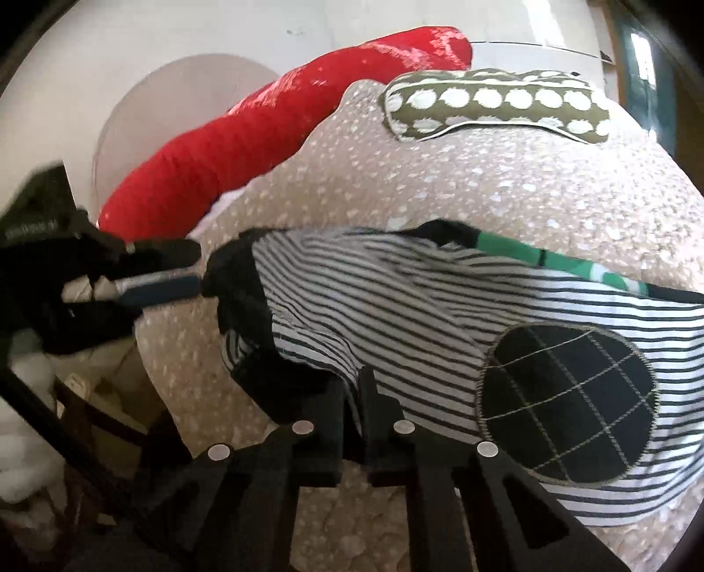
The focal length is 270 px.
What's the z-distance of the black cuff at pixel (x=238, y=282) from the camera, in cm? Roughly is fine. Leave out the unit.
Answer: 16
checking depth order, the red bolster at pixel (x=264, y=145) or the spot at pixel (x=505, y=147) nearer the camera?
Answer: spot at pixel (x=505, y=147)
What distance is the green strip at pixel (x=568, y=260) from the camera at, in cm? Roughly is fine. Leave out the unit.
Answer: 12
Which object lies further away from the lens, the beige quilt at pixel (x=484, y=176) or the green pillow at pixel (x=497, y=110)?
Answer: green pillow
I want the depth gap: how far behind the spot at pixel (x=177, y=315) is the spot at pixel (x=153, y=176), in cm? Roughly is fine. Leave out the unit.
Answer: 11
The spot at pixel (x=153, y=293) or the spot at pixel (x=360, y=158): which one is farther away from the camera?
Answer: spot at pixel (x=360, y=158)
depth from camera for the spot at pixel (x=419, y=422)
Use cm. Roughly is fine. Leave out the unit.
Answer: 12
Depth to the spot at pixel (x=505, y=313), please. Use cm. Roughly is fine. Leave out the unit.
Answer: 13
